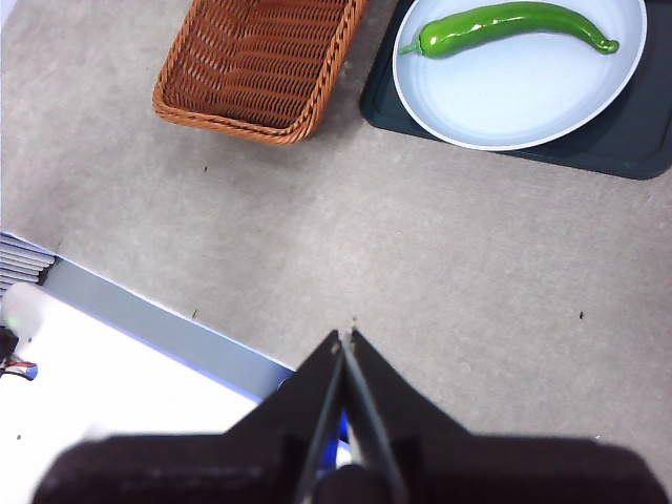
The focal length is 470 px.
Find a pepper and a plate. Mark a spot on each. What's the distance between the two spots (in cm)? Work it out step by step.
Pepper: at (454, 34), depth ≈ 41.4 cm
Plate: at (519, 91), depth ≈ 41.1 cm
Difference across the image ≈ 7.6 cm
Depth difference = 41.4 - 41.1 = 0.3 cm
Straight-line distance = sqrt(difference across the image^2 + depth difference^2) = sqrt(7.6^2 + 0.3^2) = 7.6 cm
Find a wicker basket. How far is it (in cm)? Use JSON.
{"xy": [250, 68], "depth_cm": 52.3}
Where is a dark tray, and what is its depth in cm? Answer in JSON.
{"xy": [626, 142], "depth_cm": 37.3}
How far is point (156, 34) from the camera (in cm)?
60.6
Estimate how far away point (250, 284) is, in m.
0.47
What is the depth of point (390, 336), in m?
0.40
